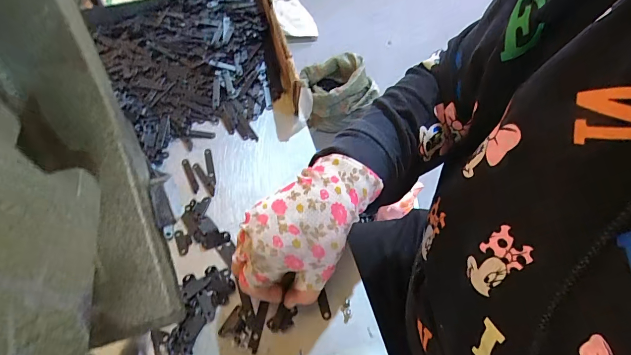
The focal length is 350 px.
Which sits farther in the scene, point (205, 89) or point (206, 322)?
point (205, 89)

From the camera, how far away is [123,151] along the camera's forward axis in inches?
5.64

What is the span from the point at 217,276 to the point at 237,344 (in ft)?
0.21

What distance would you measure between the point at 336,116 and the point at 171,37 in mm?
917

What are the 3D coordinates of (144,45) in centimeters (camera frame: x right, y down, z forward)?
(-25.8, -19.9, 53.2)

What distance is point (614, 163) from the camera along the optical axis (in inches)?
7.94

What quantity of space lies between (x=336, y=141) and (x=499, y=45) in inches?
5.89

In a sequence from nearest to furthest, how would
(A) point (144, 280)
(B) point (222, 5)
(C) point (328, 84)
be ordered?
(A) point (144, 280) → (B) point (222, 5) → (C) point (328, 84)

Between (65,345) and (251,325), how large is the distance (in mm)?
243

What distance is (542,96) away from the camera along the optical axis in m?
0.22

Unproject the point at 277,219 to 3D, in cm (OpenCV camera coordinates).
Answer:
(-3.0, 3.3, 27.4)

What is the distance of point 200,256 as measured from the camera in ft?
1.16

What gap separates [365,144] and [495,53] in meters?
0.12

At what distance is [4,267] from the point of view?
0.07m

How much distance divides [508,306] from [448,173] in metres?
0.14

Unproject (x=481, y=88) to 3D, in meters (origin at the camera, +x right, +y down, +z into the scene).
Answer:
(0.134, -0.071, 0.284)

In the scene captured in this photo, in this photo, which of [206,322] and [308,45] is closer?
[206,322]

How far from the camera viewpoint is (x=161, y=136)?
44.0cm

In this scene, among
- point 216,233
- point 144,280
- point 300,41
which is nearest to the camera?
point 144,280

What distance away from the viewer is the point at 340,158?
296 mm

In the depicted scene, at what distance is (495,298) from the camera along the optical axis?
0.25m

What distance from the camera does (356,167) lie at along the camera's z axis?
290 millimetres
